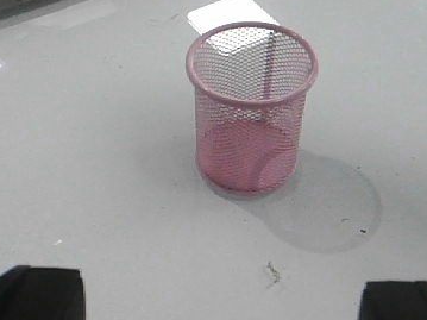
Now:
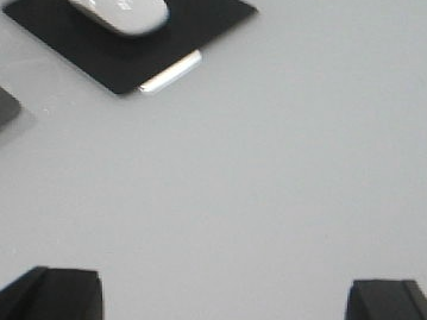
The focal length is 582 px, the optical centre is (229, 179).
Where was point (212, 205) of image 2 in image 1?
[325, 23]
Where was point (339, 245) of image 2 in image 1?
[407, 58]
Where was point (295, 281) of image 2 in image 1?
[373, 70]
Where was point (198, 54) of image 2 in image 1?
out of view
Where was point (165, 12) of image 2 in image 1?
out of view
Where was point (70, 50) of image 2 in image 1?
out of view
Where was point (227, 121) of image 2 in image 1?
out of view
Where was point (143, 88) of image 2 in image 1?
out of view
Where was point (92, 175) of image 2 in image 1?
out of view
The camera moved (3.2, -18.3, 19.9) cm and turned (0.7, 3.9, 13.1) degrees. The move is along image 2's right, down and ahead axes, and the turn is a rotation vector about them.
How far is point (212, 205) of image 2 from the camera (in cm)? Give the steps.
In image 1: (325, 23)
Lens distortion: small
Corrected for the turn = (325, 23) rotated by (-0.7, -3.9, -13.1) degrees = (248, 19)
Shift in y = 19 - 205 = -186 px
Pixels from centre = 19 - 179 = -160 px
Depth = (focal length × move down - pixels from centre × move ahead) / shift = (582 × (-18.3) - (-160) × 19.9) / (-186) = (-10650.6 - (-3184)) / (-186) = -7466.6 / (-186) = 40.1 cm
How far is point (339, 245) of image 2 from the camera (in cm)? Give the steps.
In image 1: (407, 58)
Lens distortion: small
Corrected for the turn = (407, 58) rotated by (-0.7, -3.9, -13.1) degrees = (334, 35)
Shift in y = 35 - 245 = -210 px
Pixels from centre = 35 - 179 = -144 px
Depth = (focal length × move down - pixels from centre × move ahead) / shift = (582 × (-18.3) - (-144) × 19.9) / (-210) = (-10650.6 - (-2865.6)) / (-210) = -7785 / (-210) = 37.1 cm
